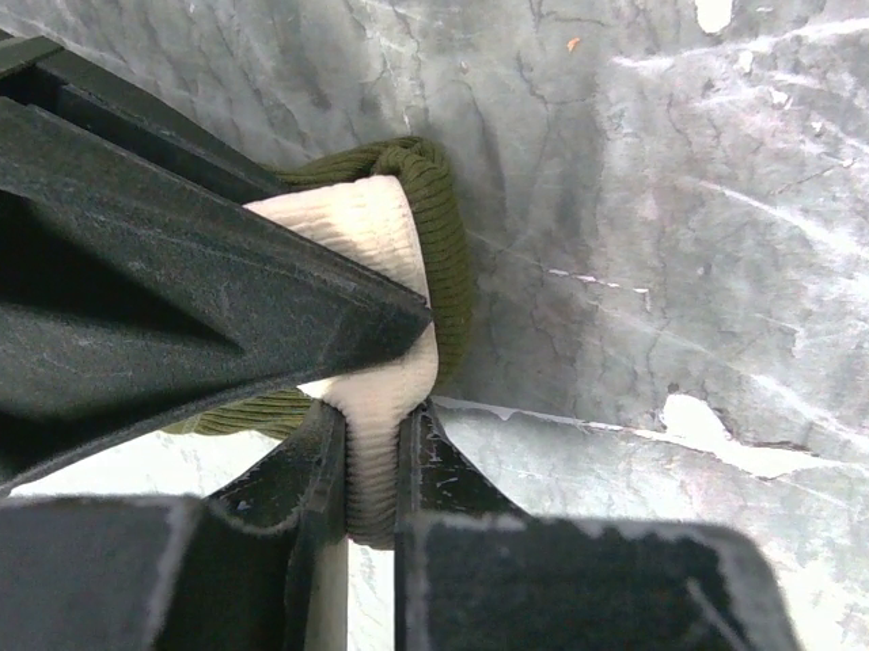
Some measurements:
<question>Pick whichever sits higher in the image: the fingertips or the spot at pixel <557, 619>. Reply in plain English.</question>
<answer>The fingertips are higher in the image.</answer>
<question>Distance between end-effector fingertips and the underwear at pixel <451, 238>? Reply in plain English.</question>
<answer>Distance from the fingertips to the underwear at pixel <451, 238>: 48 mm.</answer>
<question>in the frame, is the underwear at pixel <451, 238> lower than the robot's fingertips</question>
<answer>No.</answer>
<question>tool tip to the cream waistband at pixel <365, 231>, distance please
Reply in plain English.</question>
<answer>The cream waistband at pixel <365, 231> sits 53 mm from the gripper's fingertips.</answer>
